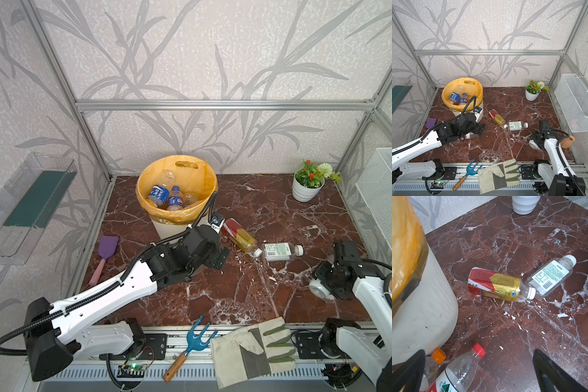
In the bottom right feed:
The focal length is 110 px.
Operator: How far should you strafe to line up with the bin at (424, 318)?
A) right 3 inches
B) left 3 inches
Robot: B
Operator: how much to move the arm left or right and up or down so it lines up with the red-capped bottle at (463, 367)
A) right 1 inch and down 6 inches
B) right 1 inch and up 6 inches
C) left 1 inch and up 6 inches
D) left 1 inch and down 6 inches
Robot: D
